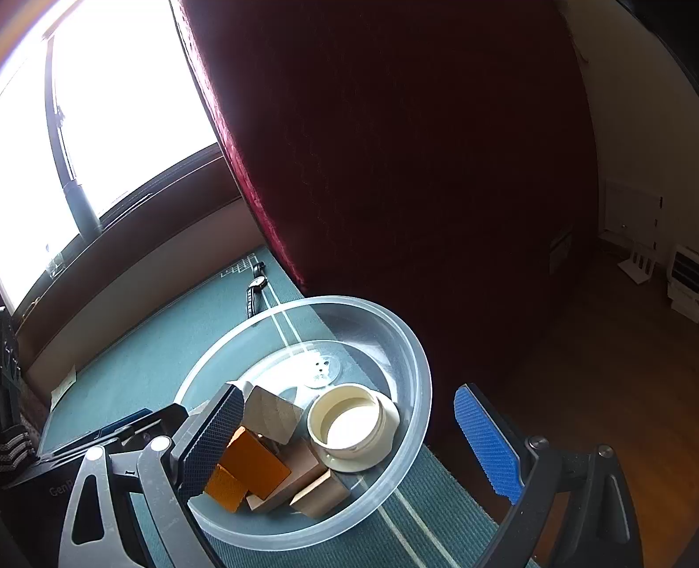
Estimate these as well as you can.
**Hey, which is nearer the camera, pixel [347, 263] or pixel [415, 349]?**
pixel [415, 349]

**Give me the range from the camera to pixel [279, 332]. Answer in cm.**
30.0

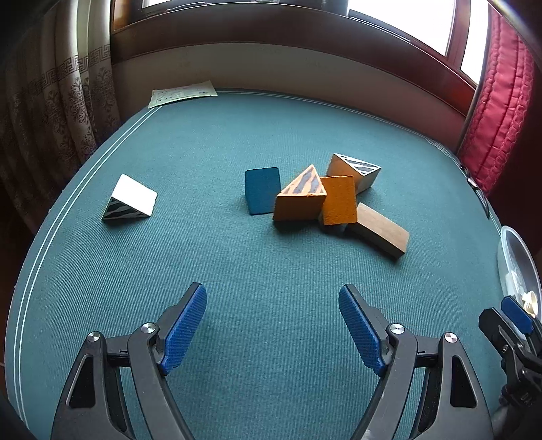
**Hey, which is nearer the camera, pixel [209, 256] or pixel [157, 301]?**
pixel [157, 301]

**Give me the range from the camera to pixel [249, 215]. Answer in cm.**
17.8

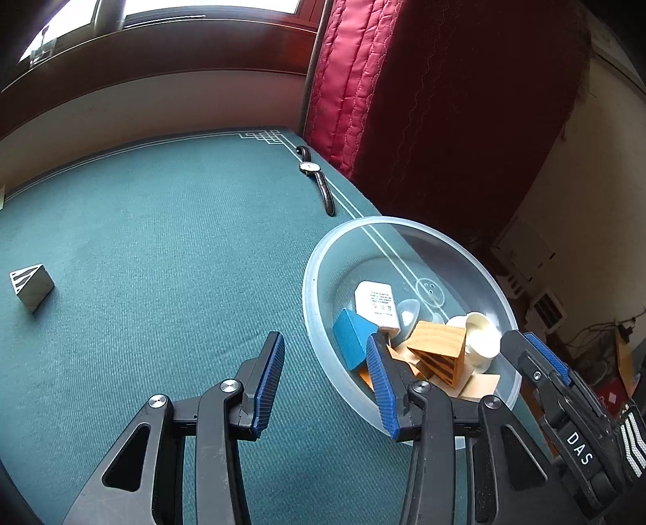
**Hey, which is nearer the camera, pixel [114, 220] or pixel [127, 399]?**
pixel [127, 399]

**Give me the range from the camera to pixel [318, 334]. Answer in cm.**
14.8

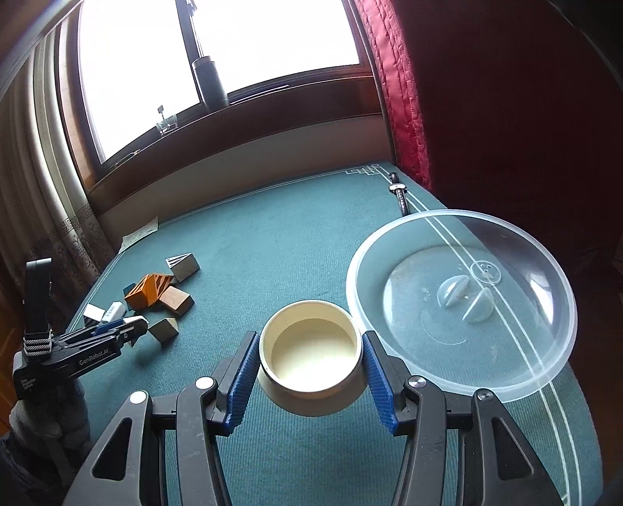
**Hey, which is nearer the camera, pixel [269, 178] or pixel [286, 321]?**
pixel [286, 321]

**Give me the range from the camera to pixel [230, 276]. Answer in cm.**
30.8

